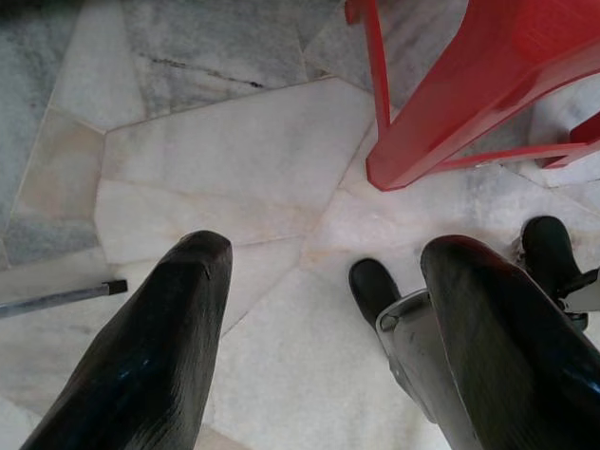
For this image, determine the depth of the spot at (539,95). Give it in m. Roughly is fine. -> 0.27 m
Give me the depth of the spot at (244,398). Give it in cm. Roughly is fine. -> 66 cm
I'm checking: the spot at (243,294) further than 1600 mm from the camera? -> no
